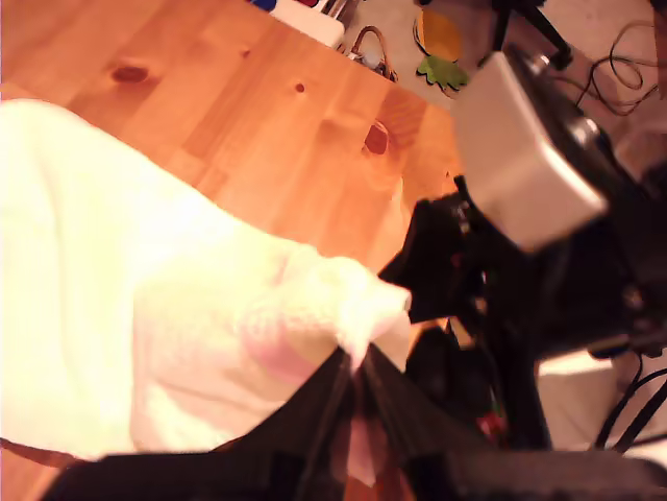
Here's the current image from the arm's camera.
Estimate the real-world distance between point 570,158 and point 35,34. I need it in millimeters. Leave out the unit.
470
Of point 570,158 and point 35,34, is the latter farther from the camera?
Yes
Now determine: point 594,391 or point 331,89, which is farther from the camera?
point 331,89
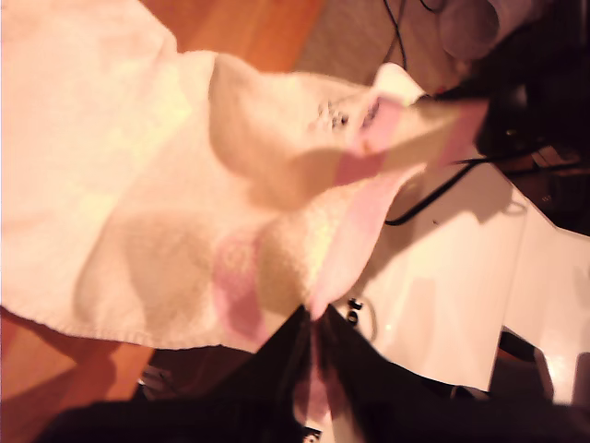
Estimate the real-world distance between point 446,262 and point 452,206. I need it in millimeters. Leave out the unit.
72
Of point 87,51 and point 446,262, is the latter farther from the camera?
Yes
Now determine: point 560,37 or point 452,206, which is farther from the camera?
point 452,206
